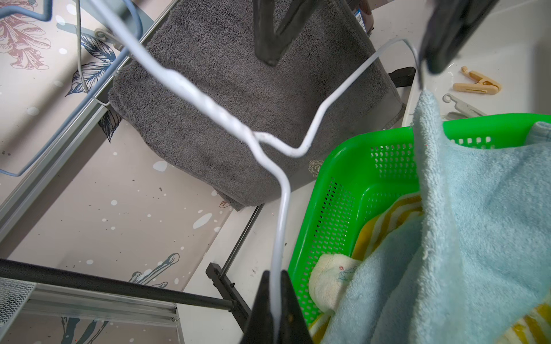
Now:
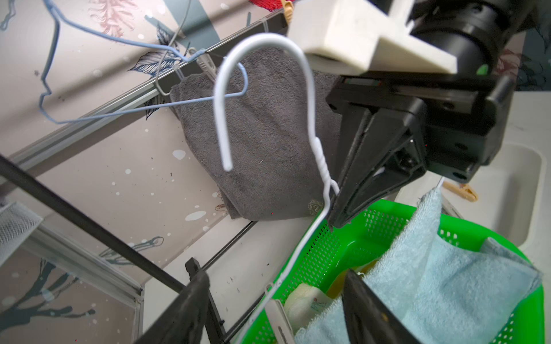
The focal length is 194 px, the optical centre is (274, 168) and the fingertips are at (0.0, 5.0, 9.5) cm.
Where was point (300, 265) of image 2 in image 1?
[315, 236]
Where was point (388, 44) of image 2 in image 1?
out of view
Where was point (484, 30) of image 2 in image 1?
out of view
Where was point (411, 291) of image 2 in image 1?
[452, 224]
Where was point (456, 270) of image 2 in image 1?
[499, 178]
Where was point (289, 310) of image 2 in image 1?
[315, 289]
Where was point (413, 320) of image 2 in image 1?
[463, 258]
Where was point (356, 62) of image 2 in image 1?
out of view
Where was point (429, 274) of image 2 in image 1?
[465, 195]
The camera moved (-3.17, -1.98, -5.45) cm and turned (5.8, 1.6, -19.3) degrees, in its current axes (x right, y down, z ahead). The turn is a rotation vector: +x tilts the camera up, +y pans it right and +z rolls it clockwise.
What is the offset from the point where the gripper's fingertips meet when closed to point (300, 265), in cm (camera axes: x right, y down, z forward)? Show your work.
Same point in image 1: (315, 236)
Lens distortion: small, but non-square pixels can throw off triangulation
Estimated depth ≈ 33.5 cm
Right of the camera ≈ 4.5 cm
Down from the camera ≈ 15.8 cm
From the fingertips = (right, down, depth) - fingertips = (4.5, 15.8, 33.5) - (0.0, 5.0, 9.5) = (4.5, 10.8, 24.0) cm
Between the fingers? no
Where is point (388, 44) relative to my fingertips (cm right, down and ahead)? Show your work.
Same point in image 1: out of view, so can't triangulate
Estimated depth ≈ 8.4 cm
Right of the camera ≈ 4.9 cm
Down from the camera ≈ -5.0 cm
From the fingertips = (right, down, depth) - fingertips = (4.9, -5.0, 8.4) - (0.0, 5.0, 9.5) = (4.9, -10.0, -1.1) cm
Between the fingers? no
